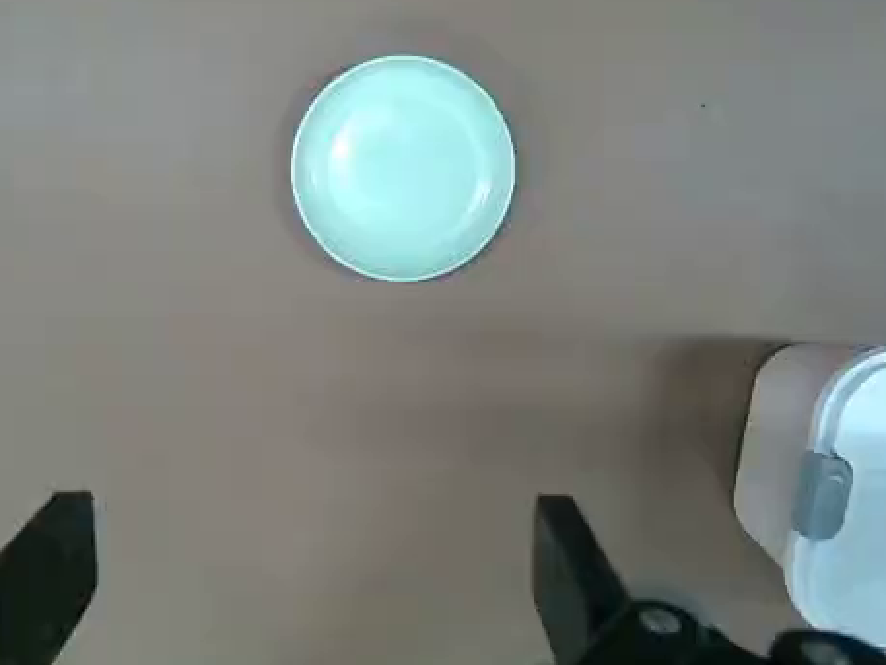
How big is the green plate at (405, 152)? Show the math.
True size: about 19.9 cm
Edges: (403, 57), (403, 280)
Apparent size = 280 - 57 = 223 px
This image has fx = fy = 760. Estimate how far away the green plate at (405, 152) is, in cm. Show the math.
Depth = focal length * true size / apparent size = 760 * 19.9 / 223 = 67.8 cm
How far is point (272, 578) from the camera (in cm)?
72.8
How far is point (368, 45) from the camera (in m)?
0.685
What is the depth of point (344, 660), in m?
0.737
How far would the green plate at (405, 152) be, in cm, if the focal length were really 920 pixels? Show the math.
Depth = focal length * true size / apparent size = 920 * 19.9 / 223 = 82.1 cm
